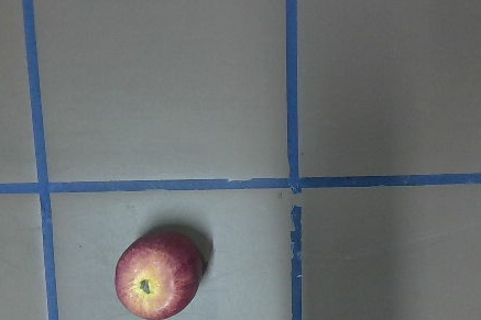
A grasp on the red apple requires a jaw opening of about 81 mm.
